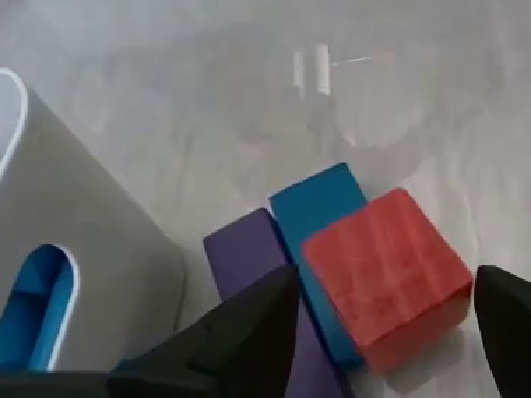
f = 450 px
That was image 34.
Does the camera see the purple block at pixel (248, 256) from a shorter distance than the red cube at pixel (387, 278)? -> no
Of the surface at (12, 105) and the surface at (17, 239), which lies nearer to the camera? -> The nearer one is the surface at (17, 239).
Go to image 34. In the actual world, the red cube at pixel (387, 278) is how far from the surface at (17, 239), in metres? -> Estimated: 0.079m.
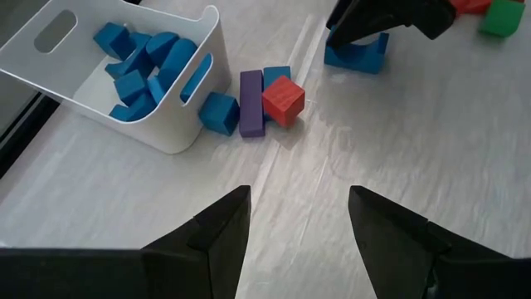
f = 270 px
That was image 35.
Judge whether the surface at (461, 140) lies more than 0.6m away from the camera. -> no
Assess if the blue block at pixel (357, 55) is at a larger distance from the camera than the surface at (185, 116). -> yes
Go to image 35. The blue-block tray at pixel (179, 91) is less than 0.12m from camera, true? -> no
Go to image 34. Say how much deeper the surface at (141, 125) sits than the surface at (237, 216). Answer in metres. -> It's 0.045m deeper.
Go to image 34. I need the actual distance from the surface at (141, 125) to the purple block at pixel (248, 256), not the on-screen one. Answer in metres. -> Best guess: 0.105m.
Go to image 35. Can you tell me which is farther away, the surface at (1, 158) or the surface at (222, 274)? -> the surface at (1, 158)
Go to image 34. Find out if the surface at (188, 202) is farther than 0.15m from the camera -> yes
